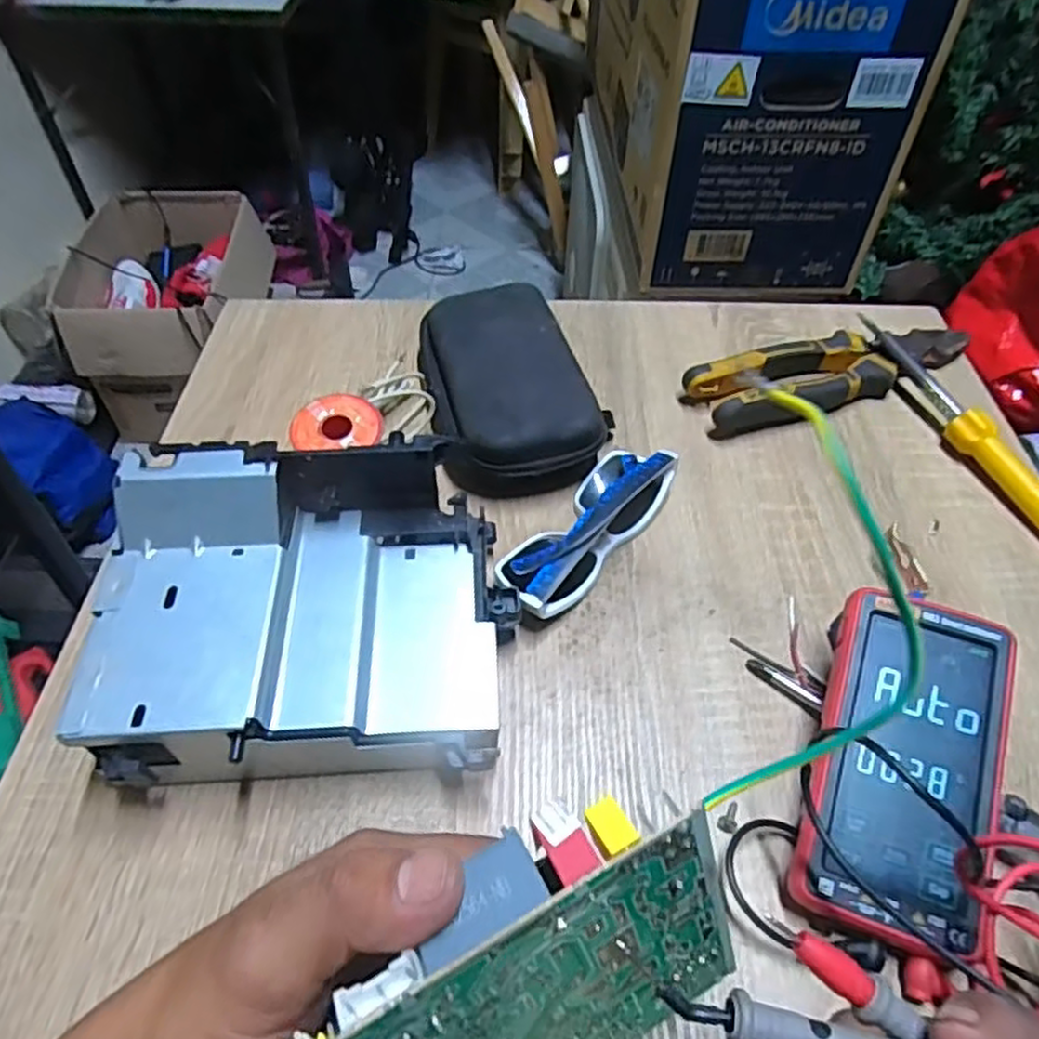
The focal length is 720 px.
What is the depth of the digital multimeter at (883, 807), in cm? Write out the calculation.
Opposite edges: (950, 607), (887, 947)
Physical size ≈ 15.6 cm
Apparent size = √((950 - 887)² + (947 - 607)²) = 346 px
Distance = focal length × physical size / apparent size = 720 × 15.6 / 346 = 32.5 cm
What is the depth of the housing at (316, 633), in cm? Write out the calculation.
Opposite edges: (90, 611), (518, 611)
Physical size ≈ 21.0 cm
Apparent size = 518 - 90 = 428 px
Distance = focal length × physical size / apparent size = 720 × 21.0 / 428 = 35.3 cm
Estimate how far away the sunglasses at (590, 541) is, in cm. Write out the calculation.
Opposite edges: (677, 457), (521, 614)
Physical size ≈ 13.2 cm
Apparent size = √((677 - 521)² + (614 - 457)²) = 221 px
Distance = focal length × physical size / apparent size = 720 × 13.2 / 221 = 43.0 cm
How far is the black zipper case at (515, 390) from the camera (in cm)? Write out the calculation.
Opposite edges: (486, 288), (545, 493)
Physical size ≈ 14.9 cm
Apparent size = √((545 - 486)² + (493 - 288)²) = 213 px
Distance = focal length × physical size / apparent size = 720 × 14.9 / 213 = 50.4 cm
